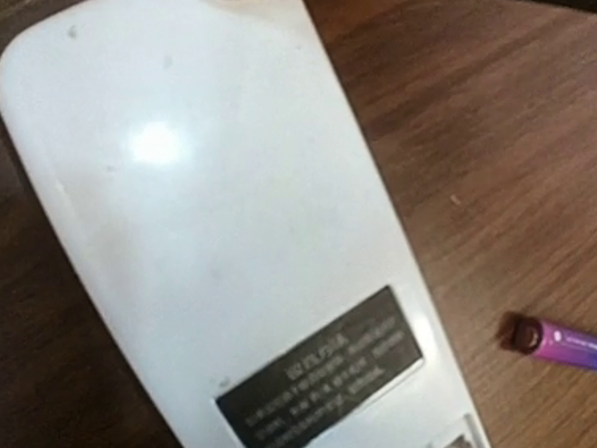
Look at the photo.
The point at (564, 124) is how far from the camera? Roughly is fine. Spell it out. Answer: one hundred thirty-seven millimetres
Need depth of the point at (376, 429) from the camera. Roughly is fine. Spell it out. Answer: ninety-three millimetres
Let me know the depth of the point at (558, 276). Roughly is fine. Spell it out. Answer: one hundred thirty-six millimetres
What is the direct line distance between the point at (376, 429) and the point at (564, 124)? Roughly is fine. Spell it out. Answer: one hundred one millimetres
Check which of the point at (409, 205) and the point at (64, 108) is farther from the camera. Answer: the point at (409, 205)
